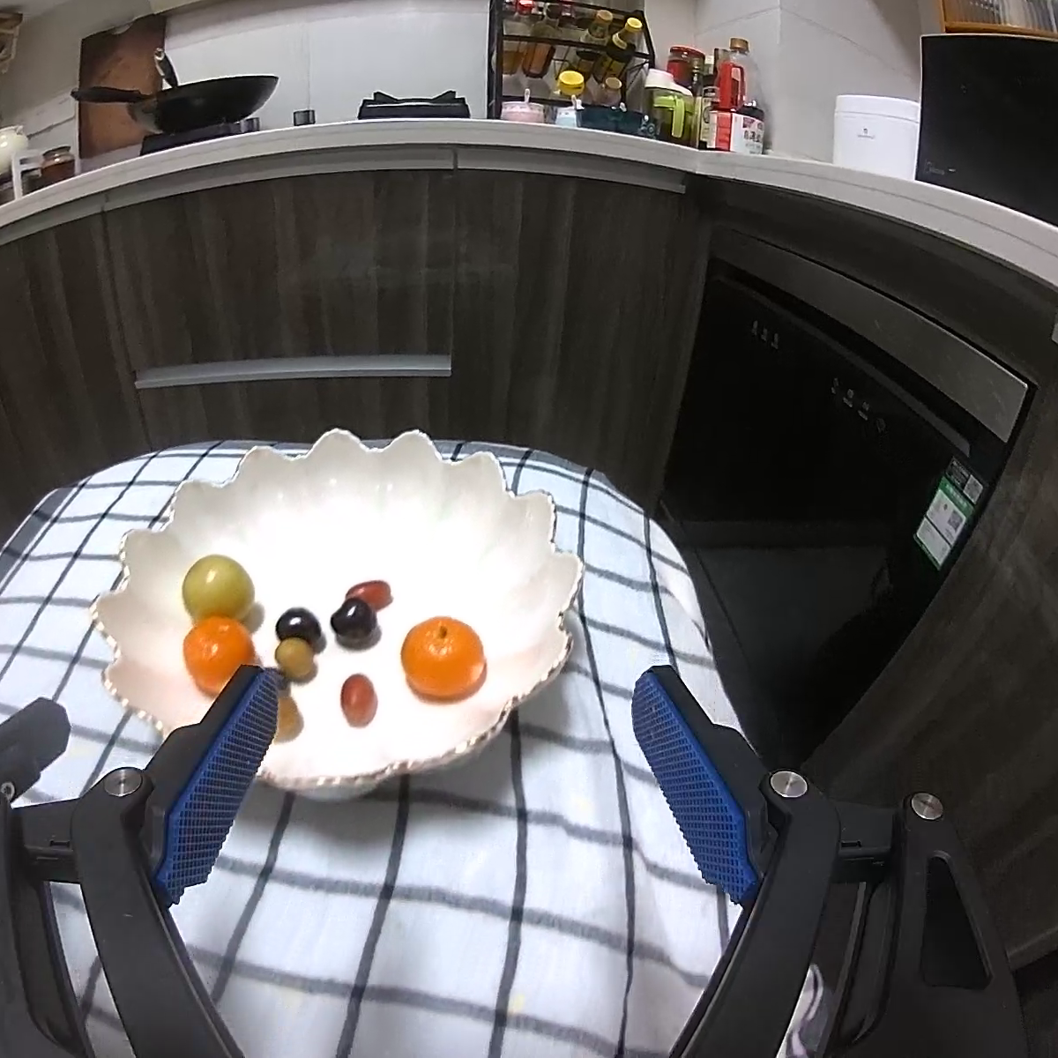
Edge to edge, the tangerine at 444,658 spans 1.8 inches.
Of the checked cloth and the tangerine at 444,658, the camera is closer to the checked cloth.
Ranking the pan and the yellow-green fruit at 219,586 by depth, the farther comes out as the pan.
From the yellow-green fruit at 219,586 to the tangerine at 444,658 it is 5.6 inches.
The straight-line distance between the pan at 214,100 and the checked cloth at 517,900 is 47.7 inches.
